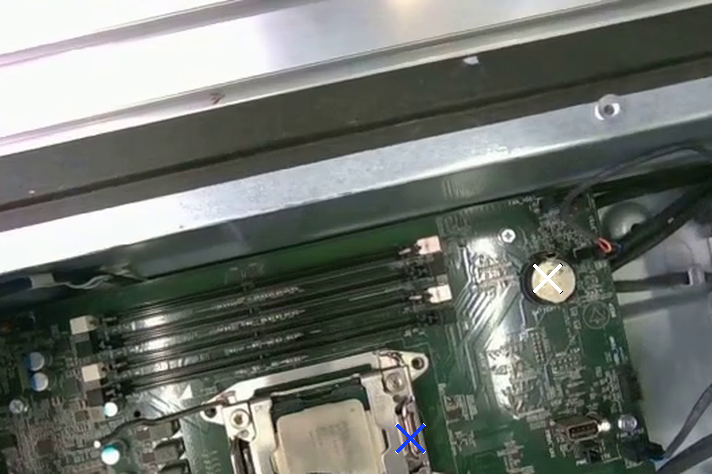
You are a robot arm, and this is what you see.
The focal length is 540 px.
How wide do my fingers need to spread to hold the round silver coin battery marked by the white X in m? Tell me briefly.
Around 0.023 meters, I'd say.
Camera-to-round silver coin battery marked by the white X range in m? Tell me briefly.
Roughly 0.233 meters.
